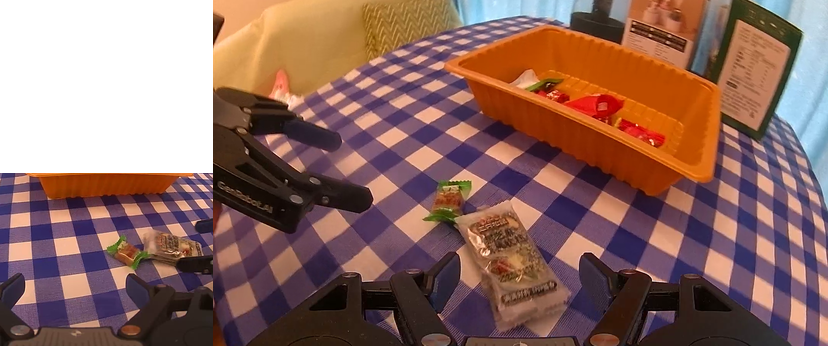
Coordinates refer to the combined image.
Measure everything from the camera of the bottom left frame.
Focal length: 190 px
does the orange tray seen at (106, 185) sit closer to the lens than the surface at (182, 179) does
yes
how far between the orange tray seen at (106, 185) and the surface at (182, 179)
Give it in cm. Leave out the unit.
22.5
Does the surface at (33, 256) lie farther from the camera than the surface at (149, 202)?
no
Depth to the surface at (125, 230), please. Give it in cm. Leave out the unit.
25.7
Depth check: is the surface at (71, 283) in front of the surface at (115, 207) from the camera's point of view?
yes
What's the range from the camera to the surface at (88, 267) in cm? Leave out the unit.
21.4
